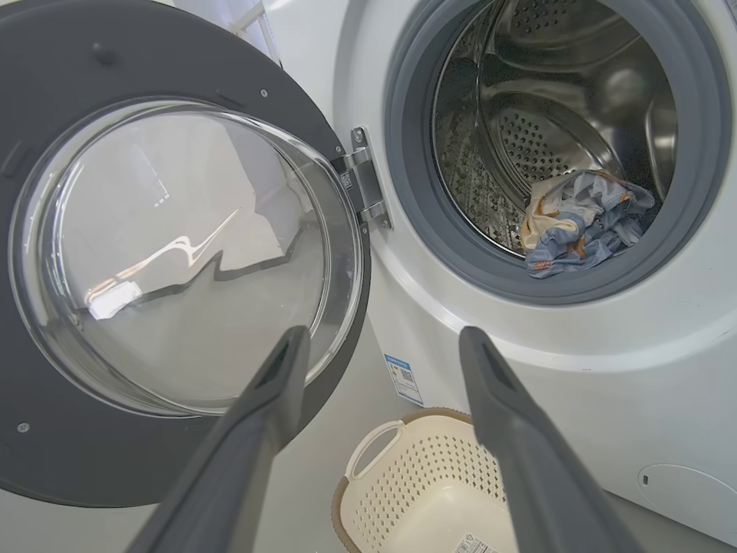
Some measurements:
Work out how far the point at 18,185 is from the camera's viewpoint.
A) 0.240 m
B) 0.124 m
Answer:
A
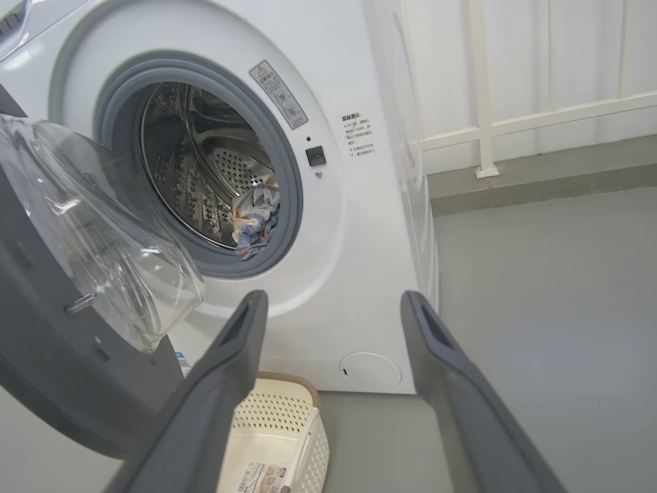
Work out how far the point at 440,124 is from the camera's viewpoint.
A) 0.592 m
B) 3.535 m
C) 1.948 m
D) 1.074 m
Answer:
D
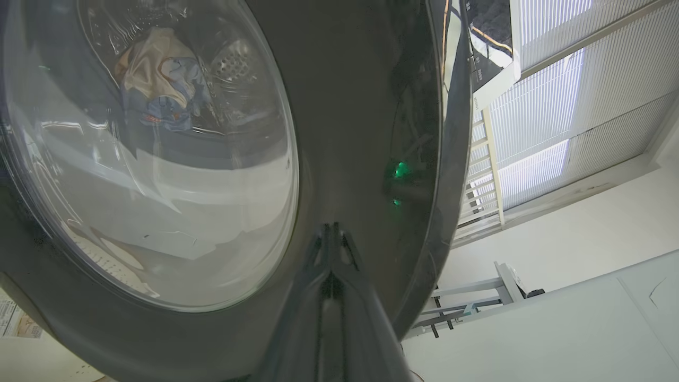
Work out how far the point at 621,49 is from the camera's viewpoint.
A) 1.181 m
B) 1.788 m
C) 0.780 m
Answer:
A
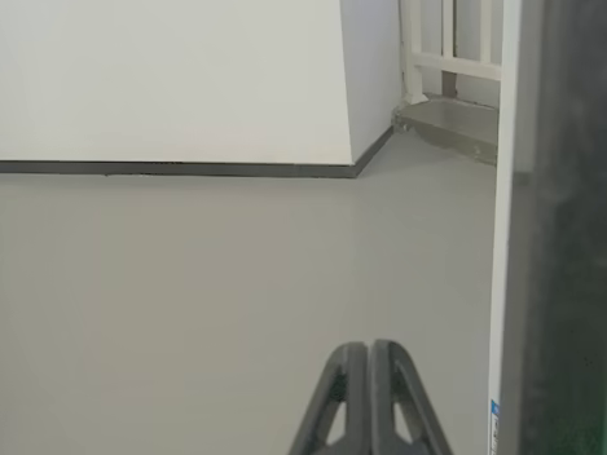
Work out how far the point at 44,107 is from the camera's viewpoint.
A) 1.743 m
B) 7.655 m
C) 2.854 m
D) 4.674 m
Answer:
A
